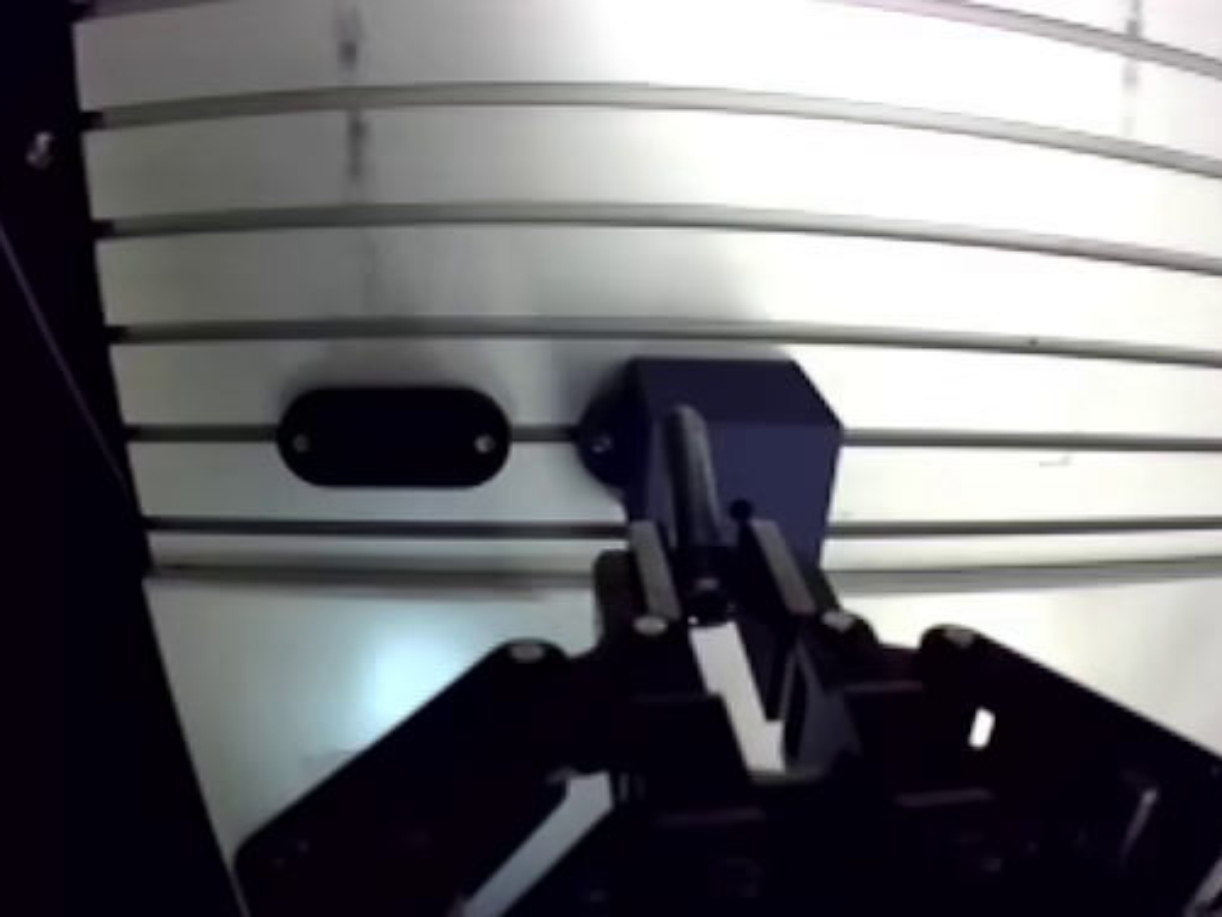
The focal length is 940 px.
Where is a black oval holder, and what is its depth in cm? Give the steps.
Position in the image: (362, 437)
Opposite edges: (276, 437), (510, 437)
Size in the image = 510 − 276 = 234 px
Physical size ≈ 10.5 cm
Distance from the camera = focal length × physical size ÷ size in the image = 940 × 10.5 ÷ 234 = 42.2 cm
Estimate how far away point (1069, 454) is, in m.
0.422
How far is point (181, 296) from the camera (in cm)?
38.9
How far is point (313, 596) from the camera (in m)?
0.445
